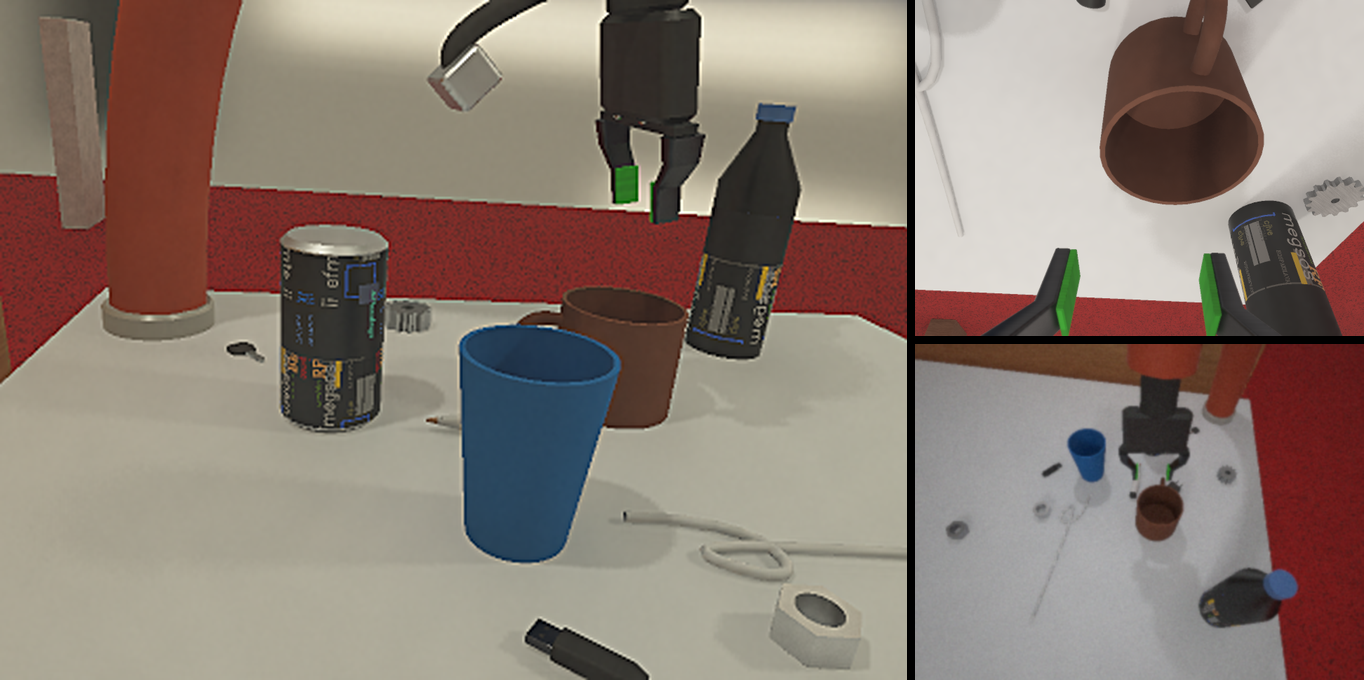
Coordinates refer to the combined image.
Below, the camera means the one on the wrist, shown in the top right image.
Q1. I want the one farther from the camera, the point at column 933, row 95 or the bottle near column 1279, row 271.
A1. The bottle near column 1279, row 271.

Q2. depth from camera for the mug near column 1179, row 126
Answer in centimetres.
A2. 26.2 cm.

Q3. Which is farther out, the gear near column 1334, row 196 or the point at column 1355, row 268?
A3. The point at column 1355, row 268.

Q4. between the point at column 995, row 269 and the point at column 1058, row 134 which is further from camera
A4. The point at column 995, row 269.

